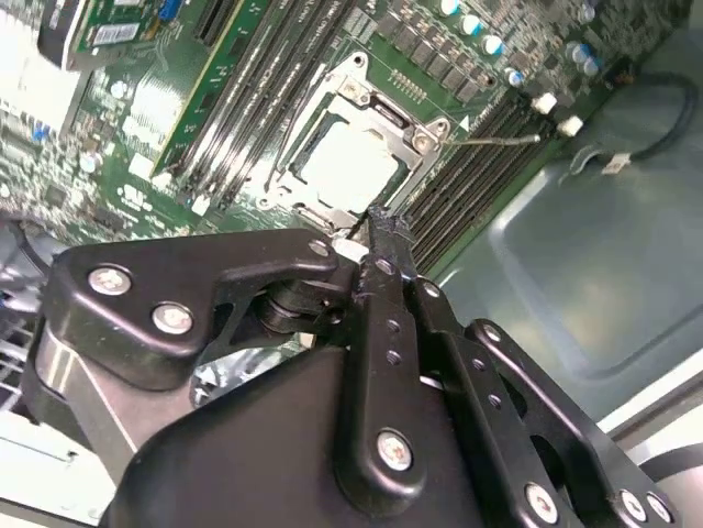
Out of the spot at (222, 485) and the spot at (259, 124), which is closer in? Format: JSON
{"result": "spot at (222, 485)"}
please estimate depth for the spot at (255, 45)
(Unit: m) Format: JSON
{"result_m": 0.21}
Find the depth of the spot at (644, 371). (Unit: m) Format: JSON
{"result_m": 0.14}
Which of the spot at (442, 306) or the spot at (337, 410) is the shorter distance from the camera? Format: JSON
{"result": "spot at (337, 410)"}
